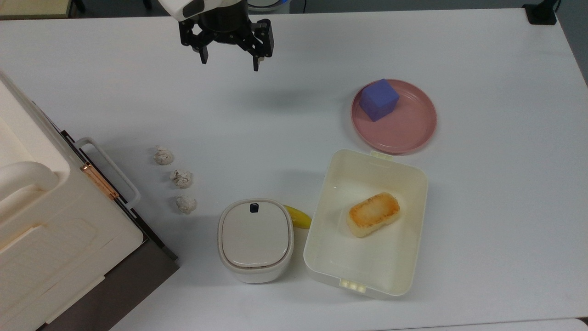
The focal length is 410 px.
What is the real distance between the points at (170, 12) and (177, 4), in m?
0.017
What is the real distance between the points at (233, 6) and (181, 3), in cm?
8.1
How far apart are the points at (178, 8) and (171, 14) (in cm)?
1.4
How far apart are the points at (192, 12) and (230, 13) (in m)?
0.062
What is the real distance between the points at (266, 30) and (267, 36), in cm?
0.9
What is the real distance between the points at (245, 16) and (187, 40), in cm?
12.0
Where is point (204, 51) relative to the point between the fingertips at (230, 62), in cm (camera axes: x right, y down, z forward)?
-4.2, -1.4, -2.5
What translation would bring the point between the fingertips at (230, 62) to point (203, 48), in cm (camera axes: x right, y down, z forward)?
-4.3, -1.6, -3.1
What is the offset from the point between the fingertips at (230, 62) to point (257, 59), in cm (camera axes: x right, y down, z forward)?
5.1, 0.1, -3.1
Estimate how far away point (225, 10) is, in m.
0.579
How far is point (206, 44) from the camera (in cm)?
67.4
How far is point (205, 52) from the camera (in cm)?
71.9
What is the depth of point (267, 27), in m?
0.650
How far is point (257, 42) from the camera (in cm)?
68.9
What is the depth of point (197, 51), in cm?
71.1
